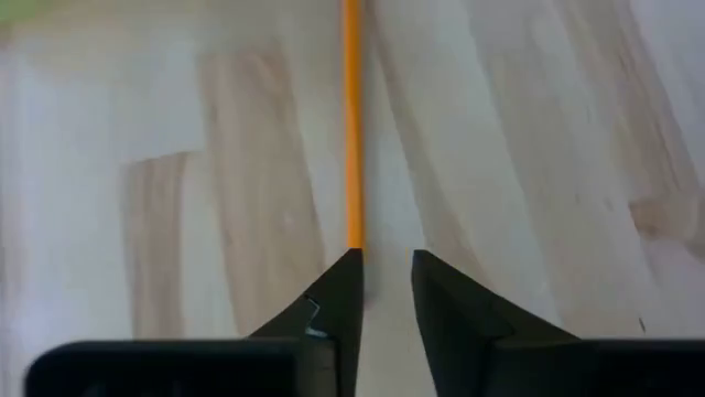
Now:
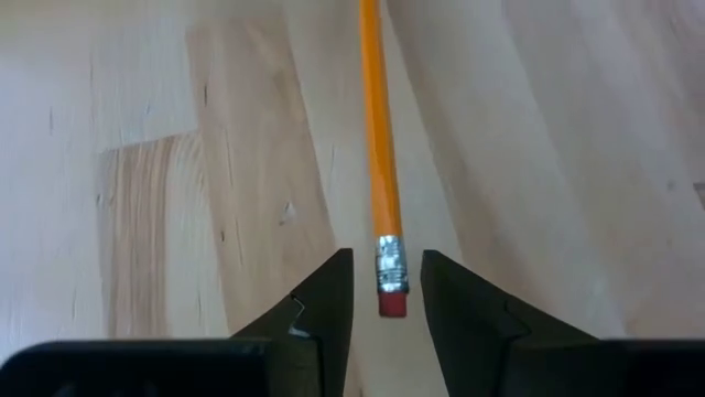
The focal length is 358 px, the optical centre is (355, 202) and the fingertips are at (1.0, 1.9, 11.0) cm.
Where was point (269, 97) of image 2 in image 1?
[269, 118]
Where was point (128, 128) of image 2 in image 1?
[146, 143]
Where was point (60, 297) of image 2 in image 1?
[91, 291]
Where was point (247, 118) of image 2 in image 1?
[250, 137]
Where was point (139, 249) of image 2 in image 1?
[158, 251]
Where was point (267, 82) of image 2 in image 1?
[268, 104]
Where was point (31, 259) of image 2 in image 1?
[65, 258]
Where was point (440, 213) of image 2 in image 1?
[412, 220]
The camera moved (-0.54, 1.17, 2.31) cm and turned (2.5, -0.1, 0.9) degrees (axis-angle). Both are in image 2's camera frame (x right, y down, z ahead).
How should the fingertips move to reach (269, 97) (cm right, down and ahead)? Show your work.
Match in image 1: (269, 118)
Lens distortion: small
Without the rotation = (269, 118) rotated by (-2.5, 0.1, -0.9) degrees = (269, 136)
Shift in y = 136 - 97 = 39 px
Pixels from centre = 136 - 202 = -66 px
Depth = (focal length × move down - pixels from centre × move ahead) / shift = (358 × 1.17 - (-66) × 2.31) / 39 = (418.86 - (-152.46)) / 39 = 571.32 / 39 = 14.6 cm
Right of the camera = (x - centre x) × depth / focal length = (269 - 355) × 14.6 / 358 = -3.5 cm
Down from the camera = (y - centre y) × depth / focal length = (97 - 202) × 14.6 / 358 = -4.3 cm
Offset = (right, down, depth) - fingertips = (-3.5, -4.3, 14.6) - (1.0, 1.9, 11.0) = (-4.5, -6.2, 3.6) cm
Between the fingers? no
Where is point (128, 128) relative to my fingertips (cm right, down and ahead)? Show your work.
Match in image 1: (146, 143)
Lens distortion: small
Without the rotation = (146, 143) rotated by (-2.5, 0.1, -0.9) degrees = (147, 162)
Shift in y = 162 - 128 = 34 px
Pixels from centre = 162 - 202 = -40 px
Depth = (focal length × move down - pixels from centre × move ahead) / shift = (358 × 1.17 - (-40) × 2.31) / 34 = (418.86 - (-92.4)) / 34 = 511.26 / 34 = 15.0 cm
Right of the camera = (x - centre x) × depth / focal length = (128 - 355) × 15.0 / 358 = -9.5 cm
Down from the camera = (y - centre y) × depth / focal length = (128 - 202) × 15.0 / 358 = -3.1 cm
Offset = (right, down, depth) - fingertips = (-9.5, -3.1, 15.0) - (1.0, 1.9, 11.0) = (-10.5, -5.0, 4.0) cm
Between the fingers? no
